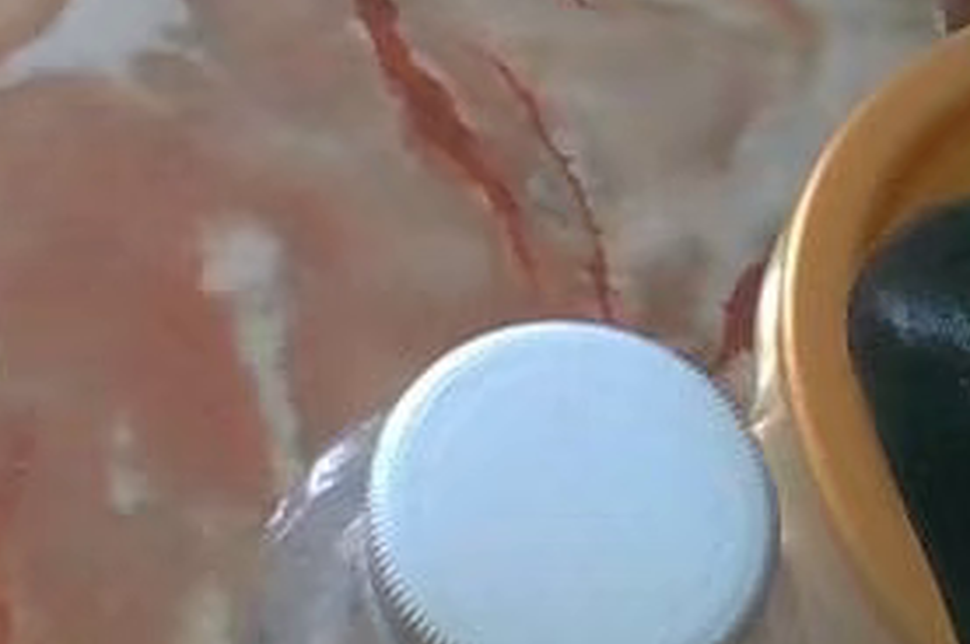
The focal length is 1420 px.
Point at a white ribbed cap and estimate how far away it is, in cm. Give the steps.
Pixel: (569, 488)
Opposite edges: (369, 532), (775, 532)
Size in the image = 775 - 369 = 406 px
True size ≈ 2.7 cm
Distance from the camera = focal length * true size / size in the image = 1420 * 2.7 / 406 = 9.4 cm
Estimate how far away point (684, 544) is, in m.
0.093
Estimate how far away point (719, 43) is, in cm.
28.0
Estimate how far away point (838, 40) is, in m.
0.280
